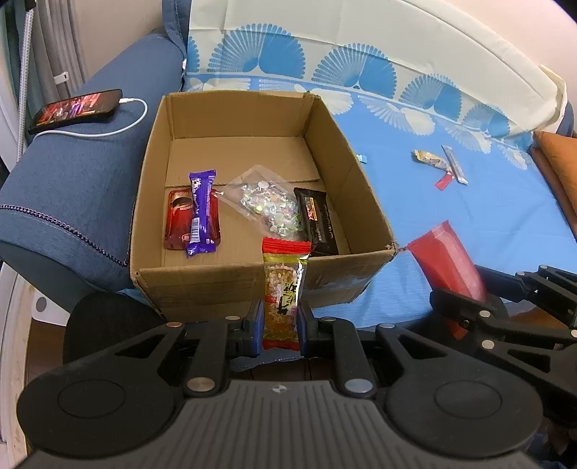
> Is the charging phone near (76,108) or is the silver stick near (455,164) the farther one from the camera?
The silver stick.
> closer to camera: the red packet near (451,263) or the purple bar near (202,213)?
The red packet.
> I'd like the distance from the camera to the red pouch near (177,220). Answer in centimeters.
36.7 cm.
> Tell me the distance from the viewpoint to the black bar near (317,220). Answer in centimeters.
38.5 cm.
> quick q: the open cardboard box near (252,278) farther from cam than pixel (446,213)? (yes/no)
No.
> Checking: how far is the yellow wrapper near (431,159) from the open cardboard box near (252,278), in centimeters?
59.1 cm.
